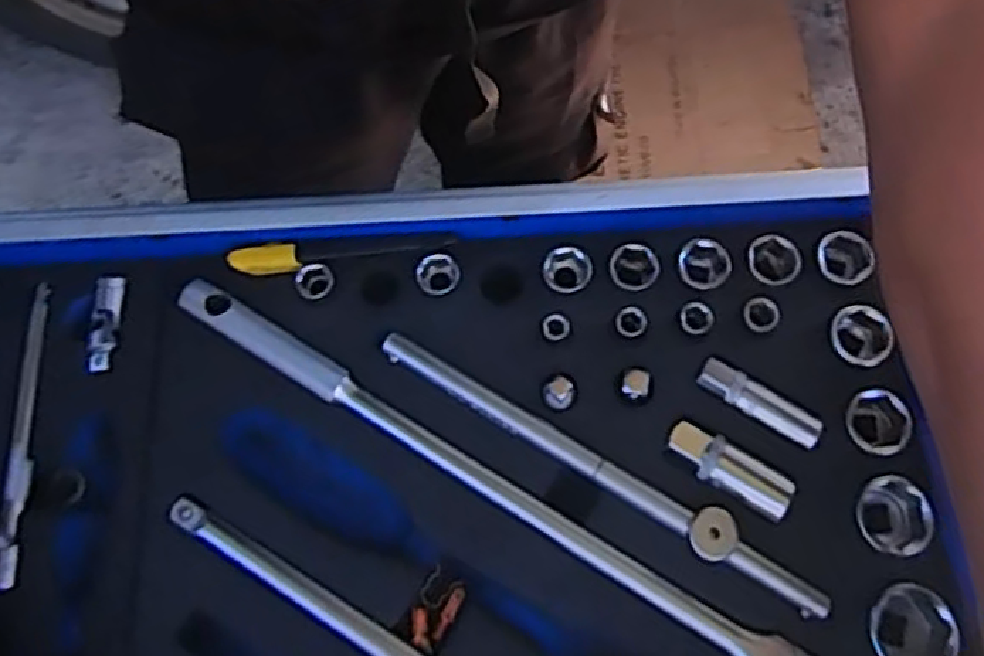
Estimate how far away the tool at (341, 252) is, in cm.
45.6
